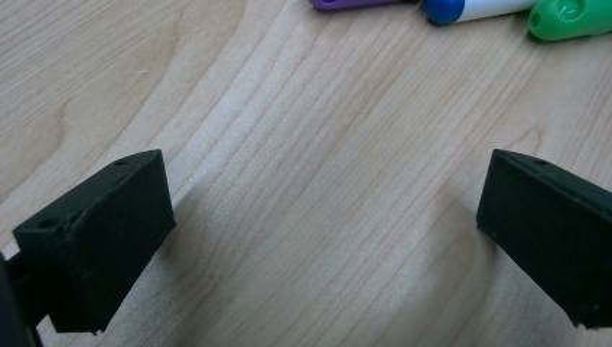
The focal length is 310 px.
The camera is separated from the point at [410, 151] by 10.5 centimeters.
By my estimate, the point at [178, 172] is 10.0 centimeters from the camera.
By my estimate, the point at [383, 57] is 11.9 centimeters from the camera.
By my estimate, the point at [97, 18] is 12.2 centimeters from the camera.
The distance from the camera to the point at [260, 60] comes out to 11.7 centimeters.
Seen from the camera, the point at [363, 159] lies at a depth of 10.4 centimeters.
The distance from the camera to the point at [368, 120] comes out to 10.9 centimeters.
